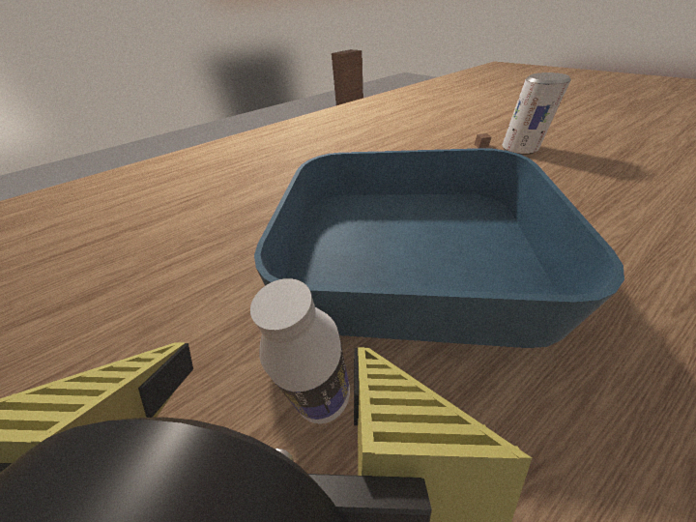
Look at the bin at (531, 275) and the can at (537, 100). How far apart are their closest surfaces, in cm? about 17.6 centimetres
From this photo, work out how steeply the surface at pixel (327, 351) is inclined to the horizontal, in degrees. about 67°
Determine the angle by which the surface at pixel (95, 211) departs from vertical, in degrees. about 90°
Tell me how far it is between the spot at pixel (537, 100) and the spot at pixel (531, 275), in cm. about 34.6 centimetres
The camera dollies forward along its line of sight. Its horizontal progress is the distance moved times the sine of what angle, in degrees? about 44°
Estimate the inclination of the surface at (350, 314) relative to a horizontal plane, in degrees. about 90°
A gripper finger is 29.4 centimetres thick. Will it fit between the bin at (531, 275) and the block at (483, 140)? nope
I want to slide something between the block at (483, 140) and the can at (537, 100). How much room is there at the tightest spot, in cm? about 2.5 centimetres
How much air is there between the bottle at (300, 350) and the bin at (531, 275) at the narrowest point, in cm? about 3.0 centimetres
